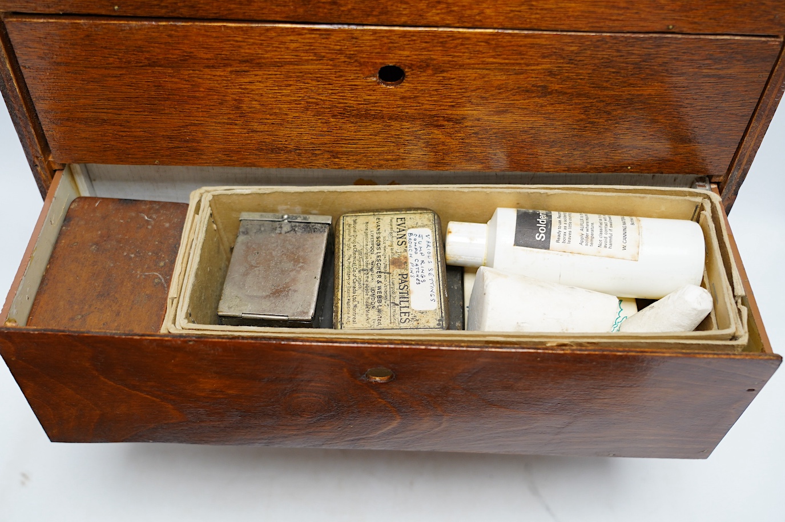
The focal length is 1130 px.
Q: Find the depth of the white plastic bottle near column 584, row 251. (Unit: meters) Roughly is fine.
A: The depth is 0.65 meters.
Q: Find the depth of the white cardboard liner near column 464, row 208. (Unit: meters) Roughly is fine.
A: The depth is 0.68 meters.
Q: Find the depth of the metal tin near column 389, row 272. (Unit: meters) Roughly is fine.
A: The depth is 0.66 meters.
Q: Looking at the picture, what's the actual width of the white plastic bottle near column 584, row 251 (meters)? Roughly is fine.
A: Approximately 0.04 meters.
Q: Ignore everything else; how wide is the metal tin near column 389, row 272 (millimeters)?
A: I'd put it at 64 millimeters.
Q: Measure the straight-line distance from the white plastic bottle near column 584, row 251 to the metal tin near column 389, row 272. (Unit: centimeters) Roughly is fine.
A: Just about 11 centimeters.
